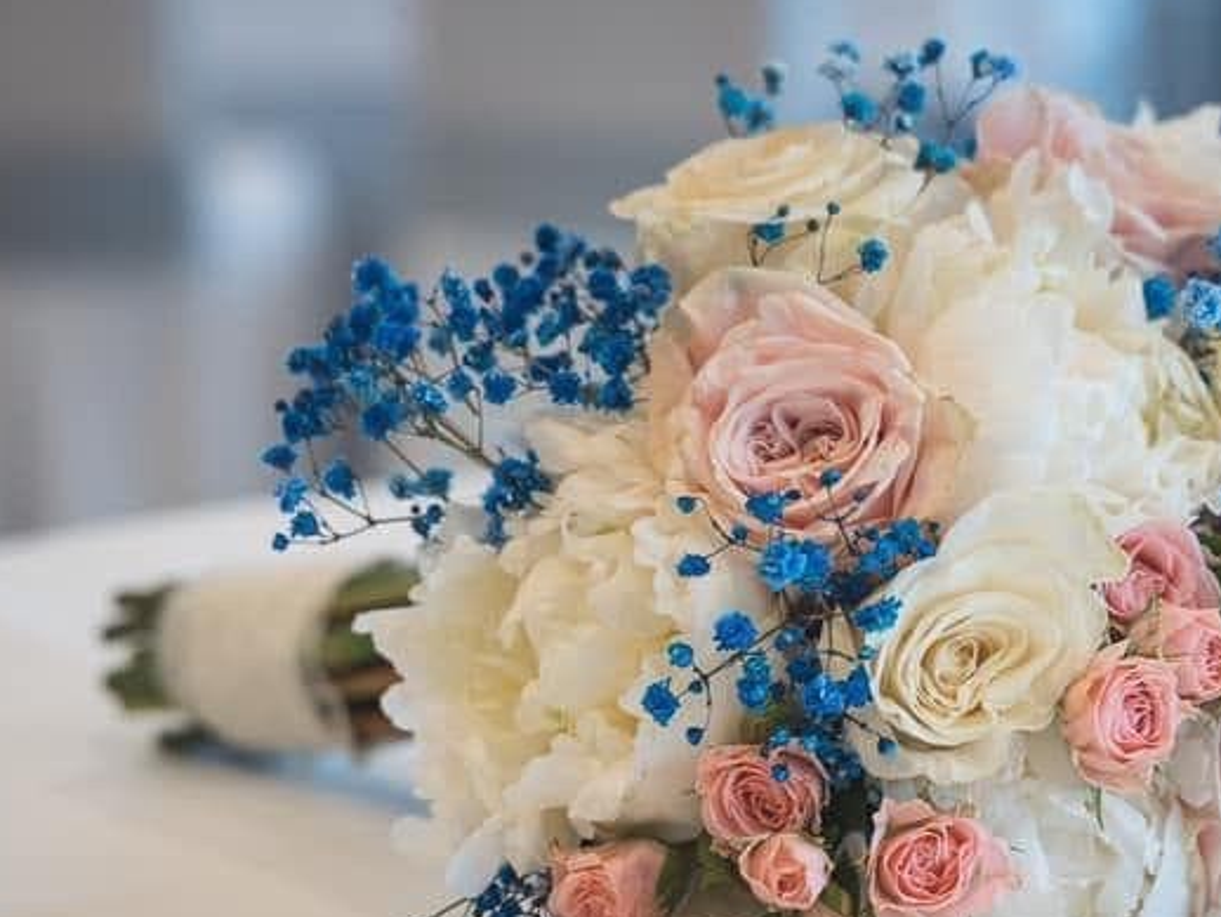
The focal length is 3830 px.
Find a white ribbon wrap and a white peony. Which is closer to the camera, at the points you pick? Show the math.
White ribbon wrap: pixel (255, 656), depth: about 96.6 cm
White peony: pixel (559, 661), depth: about 67.8 cm
Comparison: 67.8 < 96.6
Closer: white peony
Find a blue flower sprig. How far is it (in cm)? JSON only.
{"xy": [453, 383], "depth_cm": 70.6}
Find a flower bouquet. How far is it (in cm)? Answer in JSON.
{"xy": [981, 642], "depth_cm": 67.2}
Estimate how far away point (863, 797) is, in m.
0.689
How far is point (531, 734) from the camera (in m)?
0.695
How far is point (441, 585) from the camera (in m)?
0.701
